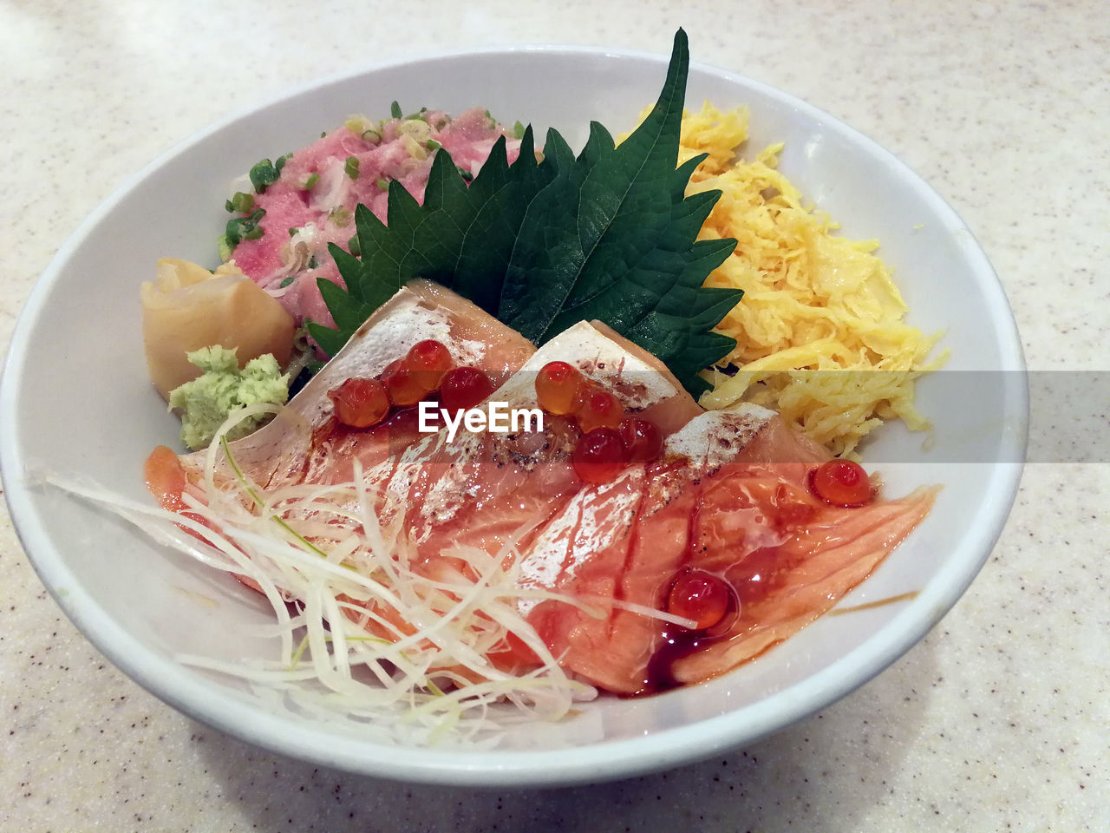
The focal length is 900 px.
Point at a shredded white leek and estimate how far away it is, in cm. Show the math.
Location: (364, 606)
Opposite edges: (48, 476), (573, 712)
Apparent size = √((573 − 48)² + (712 − 476)²) = 576 px
Actual size ≈ 8.9 cm
Distance = focal length × actual size / apparent size = 900 × 8.9 / 576 = 13.9 cm
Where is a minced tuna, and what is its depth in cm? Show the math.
Location: (339, 193)
Opposite edges: (241, 268), (479, 108)
Apparent size = √((479 − 241)² + (268 − 108)²) = 287 px
Actual size ≈ 6.2 cm
Distance = focal length × actual size / apparent size = 900 × 6.2 / 287 = 19.4 cm
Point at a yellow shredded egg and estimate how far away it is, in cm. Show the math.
Location: (803, 298)
Opposite edges: (696, 112), (869, 429)
Apparent size = √((869 − 696)² + (429 − 112)²) = 361 px
Actual size ≈ 7.1 cm
Distance = focal length × actual size / apparent size = 900 × 7.1 / 361 = 17.7 cm
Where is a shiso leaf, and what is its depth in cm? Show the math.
Location: (559, 242)
Opposite edges: (333, 252), (729, 239)
Apparent size = √((729 − 333)² + (252 − 239)²) = 396 px
Actual size ≈ 7.7 cm
Distance = focal length × actual size / apparent size = 900 × 7.7 / 396 = 17.5 cm
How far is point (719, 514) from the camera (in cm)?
14.9
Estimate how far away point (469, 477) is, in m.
0.15
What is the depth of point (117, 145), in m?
0.27
